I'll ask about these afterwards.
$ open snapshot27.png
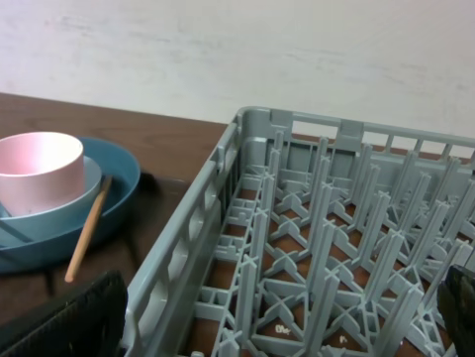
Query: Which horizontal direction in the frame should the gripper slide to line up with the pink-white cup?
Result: left
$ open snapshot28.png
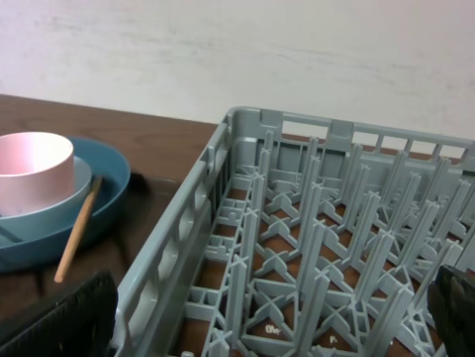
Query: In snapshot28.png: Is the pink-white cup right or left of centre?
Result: left
